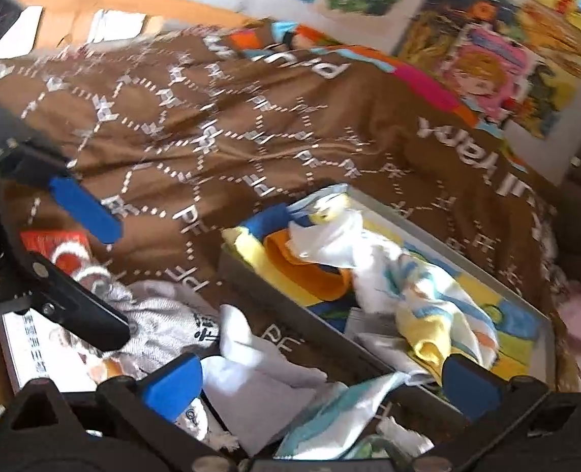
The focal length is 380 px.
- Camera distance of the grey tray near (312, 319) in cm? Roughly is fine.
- Close to 30cm.
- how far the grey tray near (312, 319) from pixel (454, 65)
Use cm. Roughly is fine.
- Straight line: 99cm.
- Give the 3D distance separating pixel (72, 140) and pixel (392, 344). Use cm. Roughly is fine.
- Straight line: 37cm.
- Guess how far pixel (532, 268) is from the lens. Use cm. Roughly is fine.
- Its depth is about 50cm.
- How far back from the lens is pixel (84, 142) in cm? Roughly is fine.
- Looks like 35cm.
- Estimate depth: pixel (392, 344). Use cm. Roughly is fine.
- 28cm from the camera.
